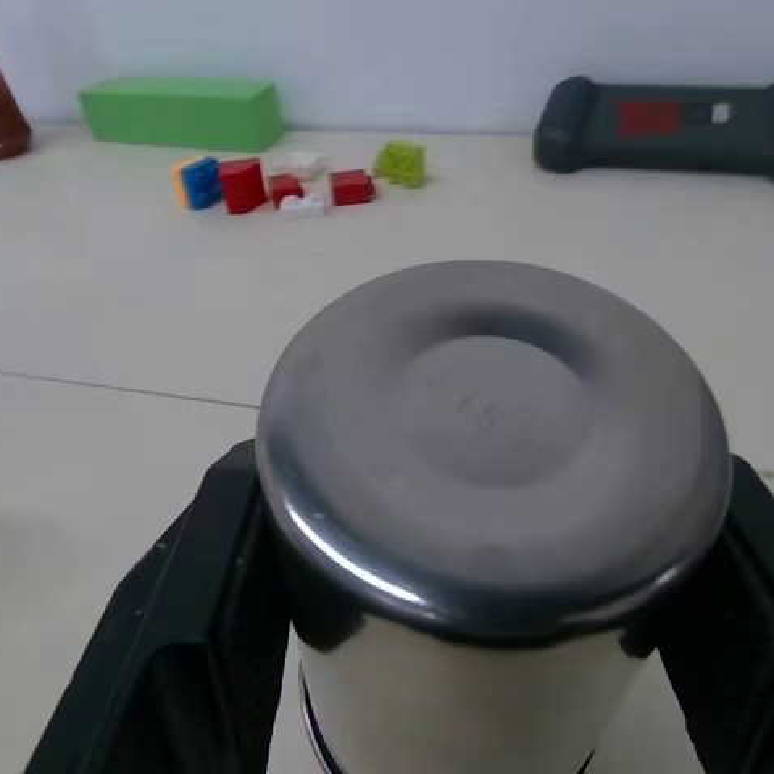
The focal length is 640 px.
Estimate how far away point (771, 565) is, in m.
0.061
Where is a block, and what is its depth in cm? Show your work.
Position in the image: (242, 181)
Endpoints: (238, 161), (247, 211)
Size in pixels = √((247 - 238)² + (211 - 161)²) = 51 px
True size ≈ 3.5 cm
Depth = focal length · true size / size in pixels = 640 · 3.5 / 51 = 43.9 cm
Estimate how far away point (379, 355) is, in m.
0.068
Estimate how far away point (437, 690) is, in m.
0.062
